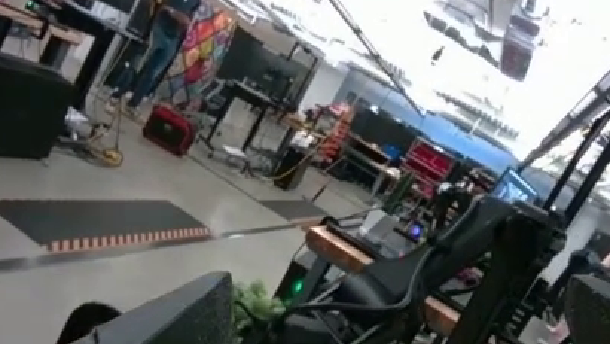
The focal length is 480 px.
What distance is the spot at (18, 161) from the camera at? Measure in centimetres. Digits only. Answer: 340.2
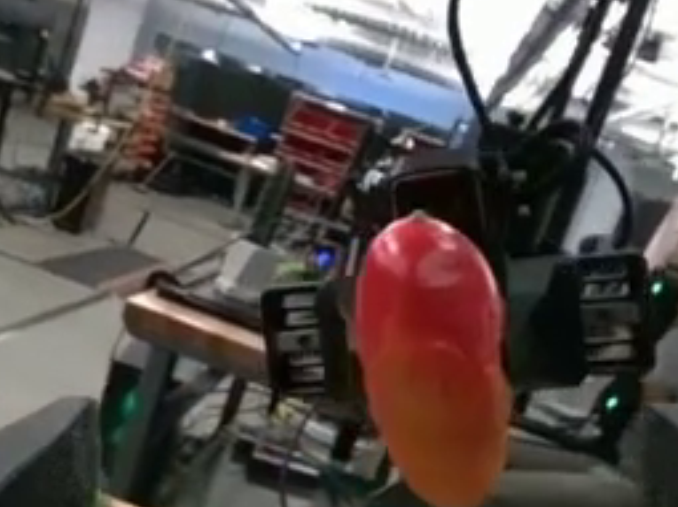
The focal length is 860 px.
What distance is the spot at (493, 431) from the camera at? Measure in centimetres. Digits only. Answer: 28.6
